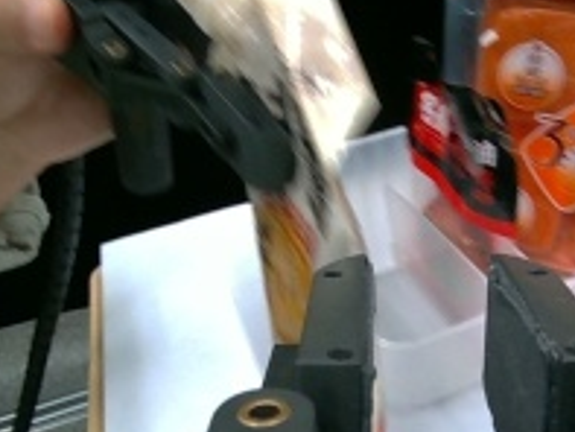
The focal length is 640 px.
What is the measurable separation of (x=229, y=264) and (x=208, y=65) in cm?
27.1

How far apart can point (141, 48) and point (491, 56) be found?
21.5 centimetres

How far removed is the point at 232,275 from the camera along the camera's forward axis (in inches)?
17.58

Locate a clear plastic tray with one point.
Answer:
(445, 299)

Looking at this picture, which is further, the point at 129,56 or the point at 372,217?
the point at 372,217

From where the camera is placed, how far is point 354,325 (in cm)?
8.3

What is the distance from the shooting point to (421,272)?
0.385 metres

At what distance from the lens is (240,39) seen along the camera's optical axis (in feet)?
0.614

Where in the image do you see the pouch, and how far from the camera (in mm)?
(305, 103), 177 mm

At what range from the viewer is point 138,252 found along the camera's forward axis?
500 millimetres

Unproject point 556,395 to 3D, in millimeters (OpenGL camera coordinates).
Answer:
(32, -22, -71)

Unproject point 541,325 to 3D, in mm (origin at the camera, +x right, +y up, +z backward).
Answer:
(33, -14, -78)

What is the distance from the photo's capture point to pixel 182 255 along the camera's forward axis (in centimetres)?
48.6

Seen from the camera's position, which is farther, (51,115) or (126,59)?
(51,115)

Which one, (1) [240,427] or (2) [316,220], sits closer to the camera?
(1) [240,427]

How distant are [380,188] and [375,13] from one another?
87.7 centimetres

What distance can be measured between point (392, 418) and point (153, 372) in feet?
0.483

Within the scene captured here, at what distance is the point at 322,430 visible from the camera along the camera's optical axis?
7.4 centimetres

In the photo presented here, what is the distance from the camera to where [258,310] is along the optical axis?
40.7 centimetres
